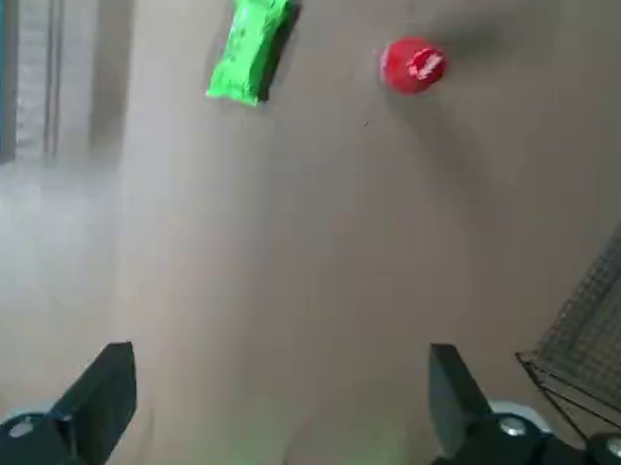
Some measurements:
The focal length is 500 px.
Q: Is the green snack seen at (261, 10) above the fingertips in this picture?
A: yes
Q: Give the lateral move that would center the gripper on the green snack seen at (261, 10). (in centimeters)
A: 4.6 cm to the left
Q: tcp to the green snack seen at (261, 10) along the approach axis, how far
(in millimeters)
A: 379 mm
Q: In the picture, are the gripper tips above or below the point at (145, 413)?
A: above
